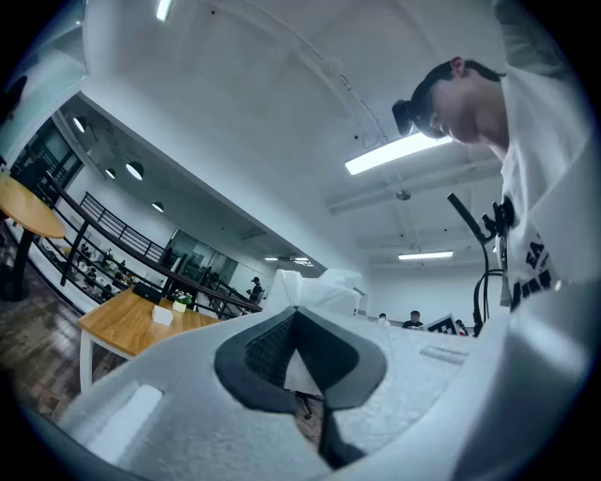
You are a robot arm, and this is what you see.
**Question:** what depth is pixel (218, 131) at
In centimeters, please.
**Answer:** 180.2

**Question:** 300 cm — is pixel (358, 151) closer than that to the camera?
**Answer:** yep

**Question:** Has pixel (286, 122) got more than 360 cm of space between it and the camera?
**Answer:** nope

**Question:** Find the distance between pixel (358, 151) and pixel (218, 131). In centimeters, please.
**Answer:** 235.3

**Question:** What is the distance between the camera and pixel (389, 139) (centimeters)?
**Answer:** 171.5

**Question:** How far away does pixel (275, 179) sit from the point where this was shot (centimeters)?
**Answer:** 245.8

